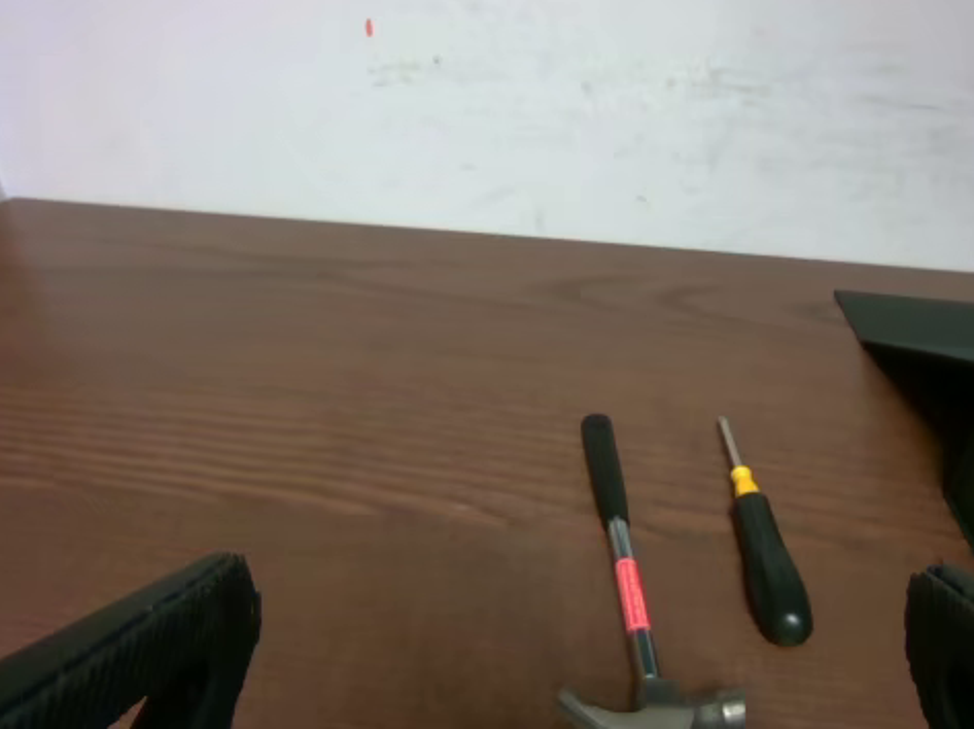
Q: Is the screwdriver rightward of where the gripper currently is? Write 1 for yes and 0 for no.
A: 1
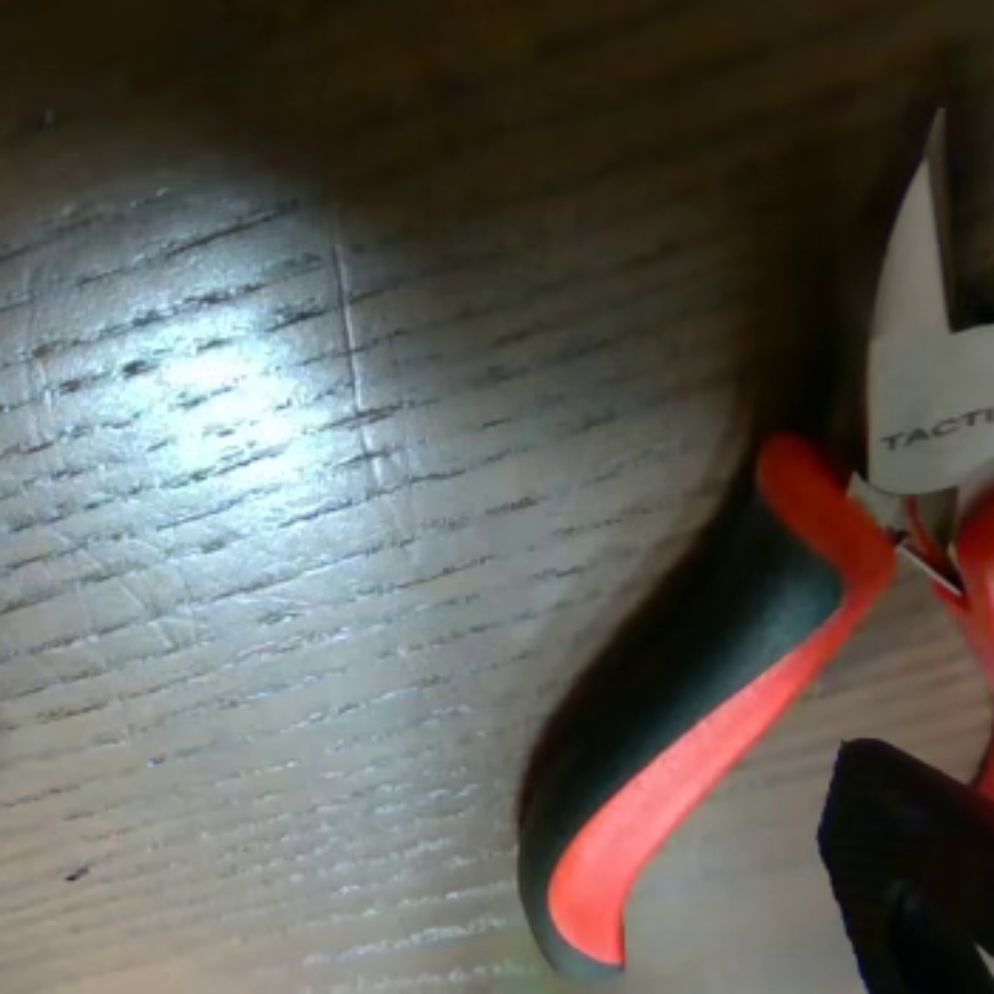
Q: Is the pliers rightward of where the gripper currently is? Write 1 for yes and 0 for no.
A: 1
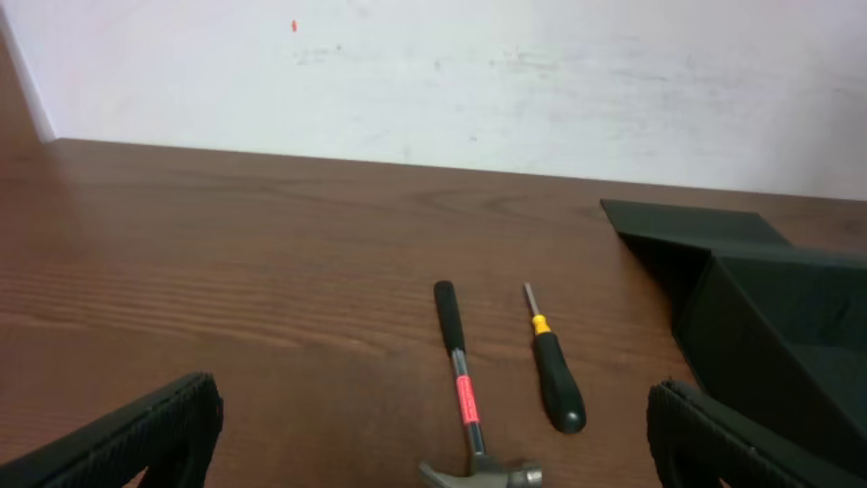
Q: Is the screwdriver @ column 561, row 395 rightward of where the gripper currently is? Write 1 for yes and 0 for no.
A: 1
